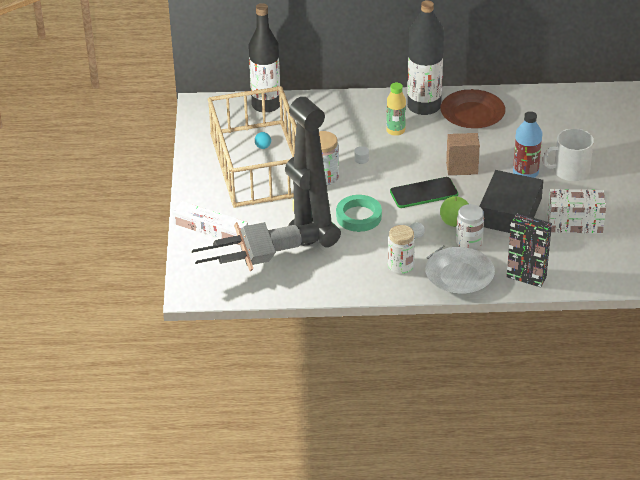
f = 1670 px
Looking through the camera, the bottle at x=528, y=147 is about 4.03 m away.
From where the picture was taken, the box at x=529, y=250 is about 3.75 m away.
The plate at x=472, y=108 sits 4.31 m from the camera.
